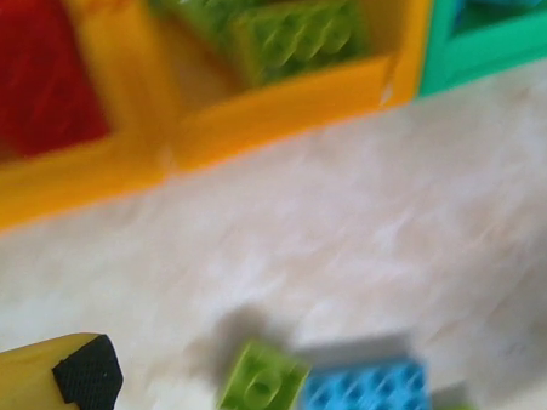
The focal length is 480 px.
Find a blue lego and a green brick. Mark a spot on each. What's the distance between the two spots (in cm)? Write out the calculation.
Blue lego: at (363, 402), depth ~ 22.8 cm
Green brick: at (266, 380), depth ~ 21.3 cm
Offset in the image plane ~ 4.7 cm
Depth offset = 22.8 - 21.3 = 1.5 cm
Total distance = sqrt(offset in the image plane**2 + depth offset**2) = sqrt(4.7**2 + 1.5**2) = 4.9 cm
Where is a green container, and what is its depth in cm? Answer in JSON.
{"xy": [493, 38], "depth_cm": 23.5}
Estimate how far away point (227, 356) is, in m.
0.23
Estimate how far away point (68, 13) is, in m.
0.18
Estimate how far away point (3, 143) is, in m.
0.19
